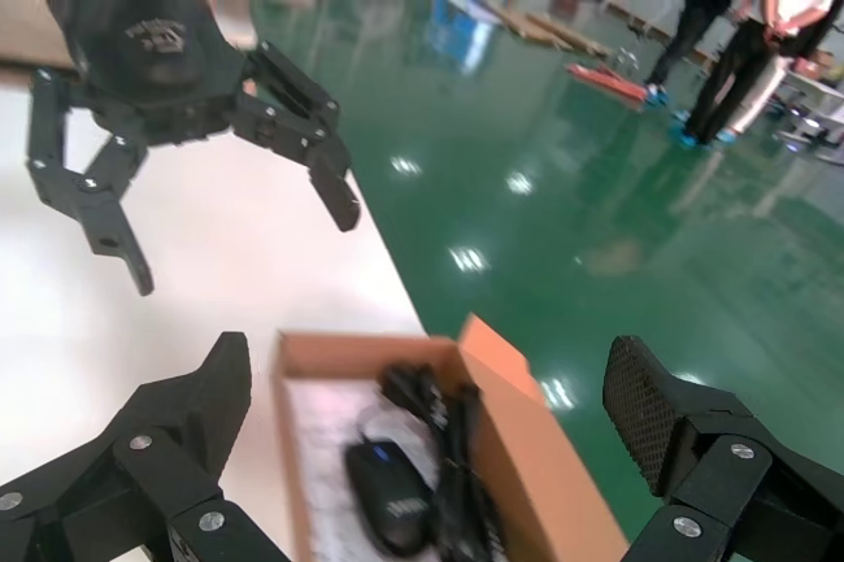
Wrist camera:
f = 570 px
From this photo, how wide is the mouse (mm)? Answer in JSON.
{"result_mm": 56}
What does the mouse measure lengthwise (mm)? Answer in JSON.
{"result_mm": 97}
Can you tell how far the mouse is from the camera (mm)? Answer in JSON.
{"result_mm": 436}
